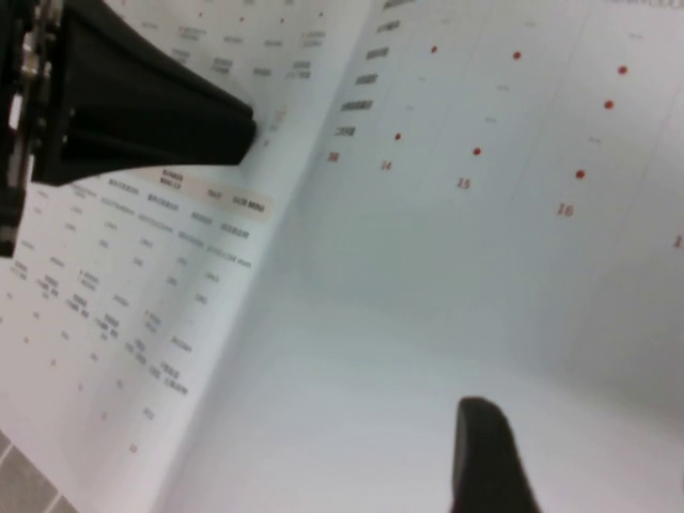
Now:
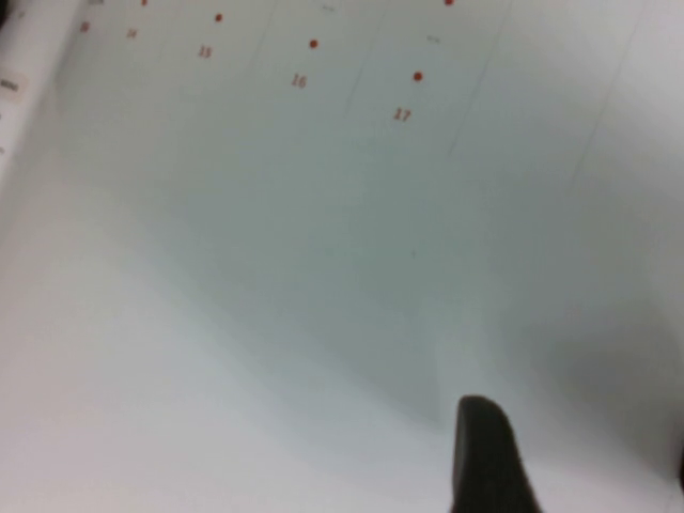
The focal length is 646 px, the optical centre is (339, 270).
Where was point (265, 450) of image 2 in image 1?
out of view
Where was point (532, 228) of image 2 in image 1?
out of view
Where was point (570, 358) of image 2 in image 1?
out of view
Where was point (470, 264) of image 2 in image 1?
out of view
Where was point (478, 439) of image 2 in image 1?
on the gripper
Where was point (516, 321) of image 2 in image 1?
out of view
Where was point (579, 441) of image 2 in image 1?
out of view
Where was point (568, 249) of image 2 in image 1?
out of view
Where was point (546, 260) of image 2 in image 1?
out of view
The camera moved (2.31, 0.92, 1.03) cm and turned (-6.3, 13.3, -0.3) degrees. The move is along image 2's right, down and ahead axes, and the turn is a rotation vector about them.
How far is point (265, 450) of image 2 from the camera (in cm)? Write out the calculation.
In image 1: out of view, so can't triangulate
Estimated depth ~ 14.5 cm
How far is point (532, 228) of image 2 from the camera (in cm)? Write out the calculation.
In image 1: out of view, so can't triangulate
Estimated depth ~ 13.2 cm
